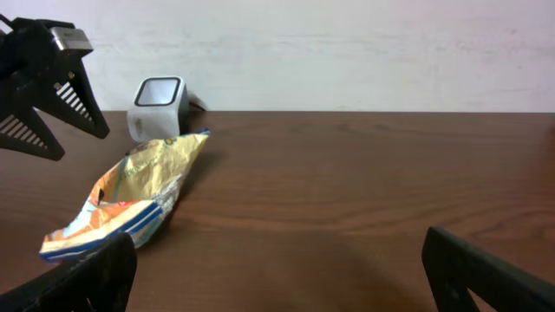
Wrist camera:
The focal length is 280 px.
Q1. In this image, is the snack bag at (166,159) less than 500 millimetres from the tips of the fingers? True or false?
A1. True

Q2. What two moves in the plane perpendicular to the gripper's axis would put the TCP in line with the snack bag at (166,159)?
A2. Left 131 millimetres, down 75 millimetres

